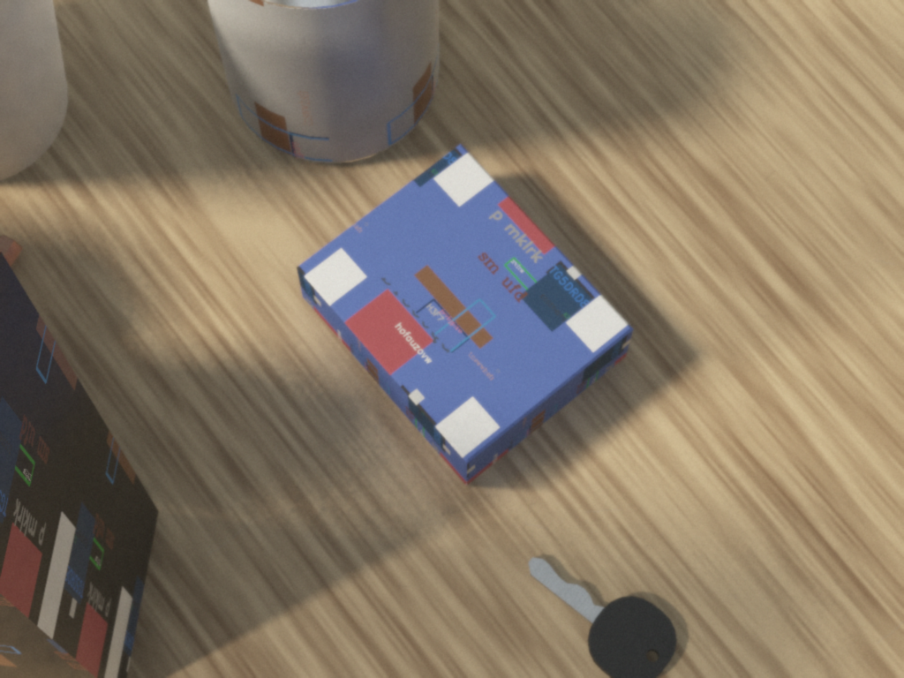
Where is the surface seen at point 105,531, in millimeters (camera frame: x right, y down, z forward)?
(-97, 54, 489)

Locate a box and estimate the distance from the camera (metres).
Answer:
(464, 312), 0.556 metres

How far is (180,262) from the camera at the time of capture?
0.591m

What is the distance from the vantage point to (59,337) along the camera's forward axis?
0.582 metres

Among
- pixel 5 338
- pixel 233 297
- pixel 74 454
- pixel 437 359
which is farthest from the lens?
pixel 233 297

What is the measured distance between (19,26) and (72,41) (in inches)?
3.86

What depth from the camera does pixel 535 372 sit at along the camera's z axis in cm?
54.9

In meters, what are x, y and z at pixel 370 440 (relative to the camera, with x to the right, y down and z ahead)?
(-0.027, 0.033, 0.570)

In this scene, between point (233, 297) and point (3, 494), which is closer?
point (3, 494)

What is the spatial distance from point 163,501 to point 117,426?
3.0 centimetres

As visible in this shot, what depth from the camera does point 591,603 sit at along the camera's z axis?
1.799 ft

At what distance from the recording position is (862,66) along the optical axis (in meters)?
0.618

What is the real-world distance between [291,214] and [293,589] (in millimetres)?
130

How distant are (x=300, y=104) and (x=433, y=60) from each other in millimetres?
53

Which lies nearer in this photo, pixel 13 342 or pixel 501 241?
pixel 13 342

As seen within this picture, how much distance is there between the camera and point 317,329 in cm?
58.3

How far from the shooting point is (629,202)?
0.600 m

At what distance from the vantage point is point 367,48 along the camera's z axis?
0.533m
